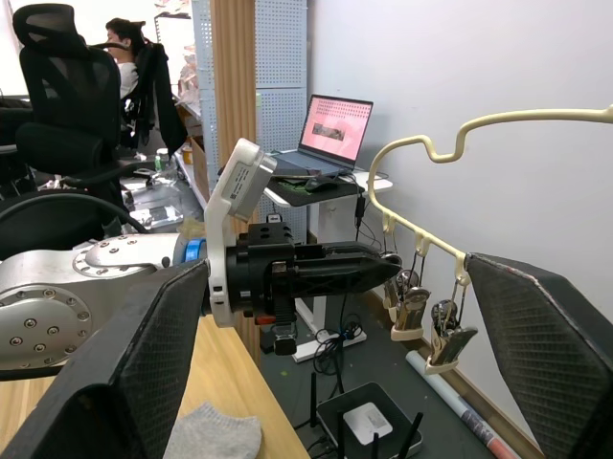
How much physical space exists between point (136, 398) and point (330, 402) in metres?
1.122

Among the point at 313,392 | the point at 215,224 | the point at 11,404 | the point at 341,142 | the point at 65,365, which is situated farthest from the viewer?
the point at 341,142

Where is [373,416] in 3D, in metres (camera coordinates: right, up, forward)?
(0.186, -0.531, 1.032)

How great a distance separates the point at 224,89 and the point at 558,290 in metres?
0.425

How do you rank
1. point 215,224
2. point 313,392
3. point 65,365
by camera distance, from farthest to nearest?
point 313,392 → point 215,224 → point 65,365

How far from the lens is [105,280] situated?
0.214 metres

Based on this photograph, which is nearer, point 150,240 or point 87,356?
point 87,356

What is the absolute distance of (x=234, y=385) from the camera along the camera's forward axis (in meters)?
0.434

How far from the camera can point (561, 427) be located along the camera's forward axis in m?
0.068

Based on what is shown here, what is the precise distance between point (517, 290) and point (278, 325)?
177 mm

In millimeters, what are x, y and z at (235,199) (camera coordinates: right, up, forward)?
(-42, 16, 222)

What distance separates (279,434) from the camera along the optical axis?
37.5 centimetres

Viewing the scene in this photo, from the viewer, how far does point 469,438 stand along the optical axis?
109.9 cm

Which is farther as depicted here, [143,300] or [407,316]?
[407,316]

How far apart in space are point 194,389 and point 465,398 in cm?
106.5

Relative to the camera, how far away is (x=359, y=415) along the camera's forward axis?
103.4 cm

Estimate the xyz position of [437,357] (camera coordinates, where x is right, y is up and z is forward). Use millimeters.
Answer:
(76, -76, 215)

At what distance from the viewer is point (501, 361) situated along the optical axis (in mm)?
89

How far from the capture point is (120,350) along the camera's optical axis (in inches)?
2.43

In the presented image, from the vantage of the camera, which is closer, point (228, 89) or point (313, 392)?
point (228, 89)

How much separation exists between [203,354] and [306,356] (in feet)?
2.798

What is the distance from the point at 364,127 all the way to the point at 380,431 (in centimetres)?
95.4

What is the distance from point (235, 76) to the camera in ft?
1.436
